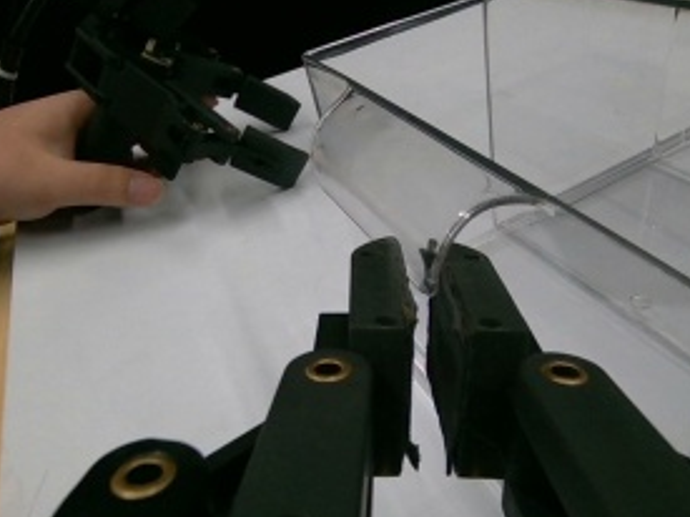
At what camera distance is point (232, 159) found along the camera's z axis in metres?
0.30

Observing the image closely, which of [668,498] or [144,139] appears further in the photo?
[144,139]

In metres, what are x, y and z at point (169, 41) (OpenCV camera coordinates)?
(-0.097, -0.120, 0.308)

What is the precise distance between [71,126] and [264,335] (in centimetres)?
18.4

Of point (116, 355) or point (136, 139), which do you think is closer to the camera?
point (116, 355)

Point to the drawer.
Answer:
(641, 219)

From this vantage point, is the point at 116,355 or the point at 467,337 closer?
the point at 467,337

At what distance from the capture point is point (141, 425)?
8.21 inches

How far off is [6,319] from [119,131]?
0.12m

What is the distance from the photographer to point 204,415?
0.20m

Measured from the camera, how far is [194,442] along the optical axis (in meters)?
0.20

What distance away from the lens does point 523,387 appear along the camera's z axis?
0.228 ft

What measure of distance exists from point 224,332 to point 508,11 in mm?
167

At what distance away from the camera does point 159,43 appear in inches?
11.69

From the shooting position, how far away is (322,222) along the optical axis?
0.948 ft

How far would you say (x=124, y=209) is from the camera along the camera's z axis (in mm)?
345

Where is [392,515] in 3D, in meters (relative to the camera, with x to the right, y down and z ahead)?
(0.014, 0.078, 0.162)
